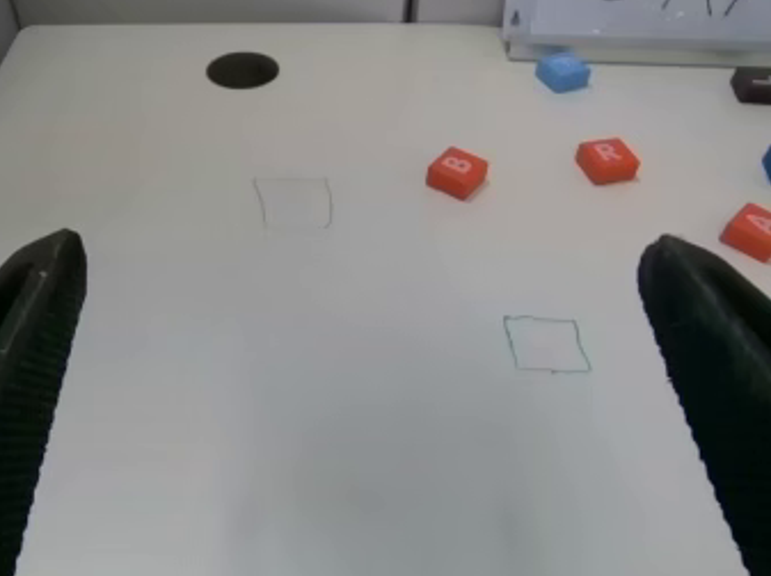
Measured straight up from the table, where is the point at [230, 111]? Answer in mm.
Approximately 0 mm
